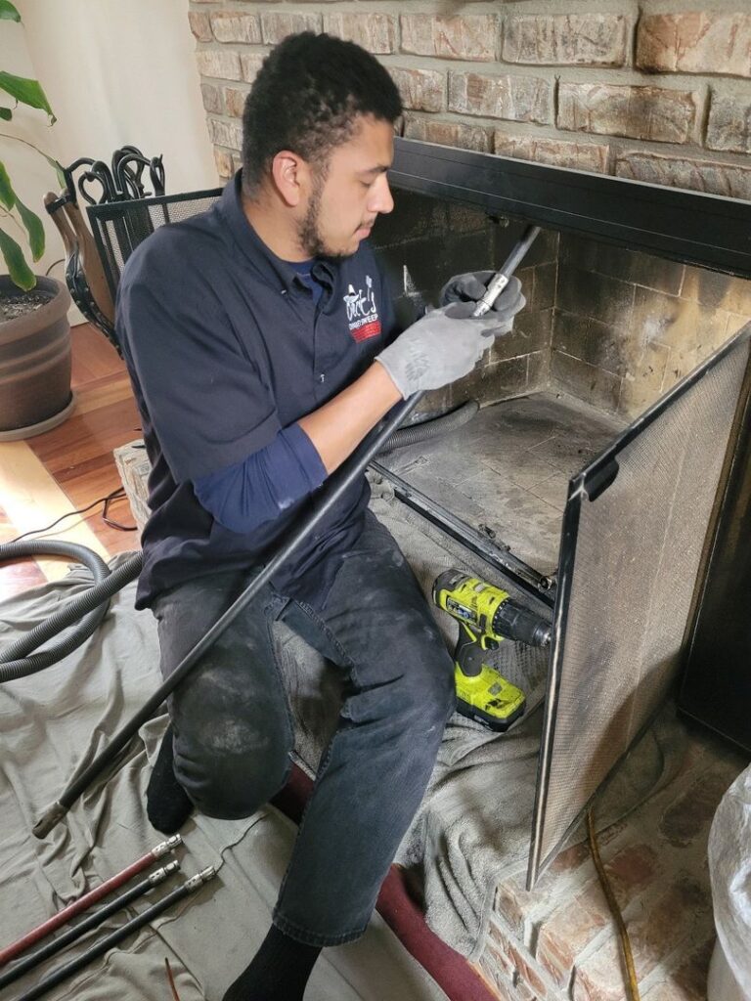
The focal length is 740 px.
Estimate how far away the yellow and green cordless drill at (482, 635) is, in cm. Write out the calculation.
Edges: (492, 584), (492, 730)
True size ≈ 23.9 cm
Apparent size = 730 - 584 = 146 px
Distance = focal length · true size / apparent size = 740 · 23.9 / 146 = 121.1 cm
